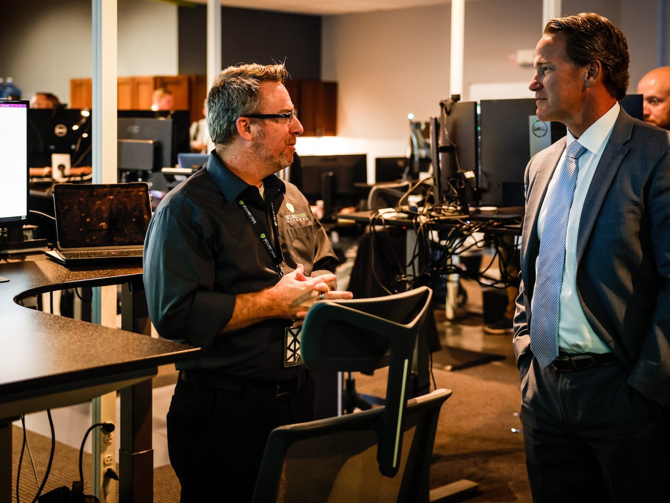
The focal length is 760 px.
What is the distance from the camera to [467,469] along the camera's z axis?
314 cm

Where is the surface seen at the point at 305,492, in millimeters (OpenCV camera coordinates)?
(-46, 381, 1200)

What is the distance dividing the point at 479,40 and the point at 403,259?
5.78 m

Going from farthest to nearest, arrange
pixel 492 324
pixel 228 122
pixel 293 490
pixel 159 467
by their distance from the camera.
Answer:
1. pixel 492 324
2. pixel 159 467
3. pixel 228 122
4. pixel 293 490

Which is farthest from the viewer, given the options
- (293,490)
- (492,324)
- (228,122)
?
(492,324)

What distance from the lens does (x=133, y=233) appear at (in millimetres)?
2388

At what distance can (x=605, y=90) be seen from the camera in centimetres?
168

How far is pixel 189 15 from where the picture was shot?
9.20 metres

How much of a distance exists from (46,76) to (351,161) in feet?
21.7

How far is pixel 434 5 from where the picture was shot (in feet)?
30.5

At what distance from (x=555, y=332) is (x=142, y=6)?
8923 mm

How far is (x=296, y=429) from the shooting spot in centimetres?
113

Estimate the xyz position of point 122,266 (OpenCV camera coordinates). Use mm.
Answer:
(-613, 44, 2189)

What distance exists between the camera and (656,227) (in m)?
1.56

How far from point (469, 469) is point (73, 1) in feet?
30.1

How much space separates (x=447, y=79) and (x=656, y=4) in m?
2.50

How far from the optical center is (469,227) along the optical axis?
2942 millimetres

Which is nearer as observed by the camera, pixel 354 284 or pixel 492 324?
pixel 354 284

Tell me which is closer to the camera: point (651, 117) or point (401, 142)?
point (651, 117)

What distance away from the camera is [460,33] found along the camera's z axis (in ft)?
12.0

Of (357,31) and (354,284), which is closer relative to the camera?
(354,284)

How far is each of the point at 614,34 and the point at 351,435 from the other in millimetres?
1082

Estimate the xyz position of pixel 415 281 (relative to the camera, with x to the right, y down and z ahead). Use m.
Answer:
(0.34, 0.13, 3.19)
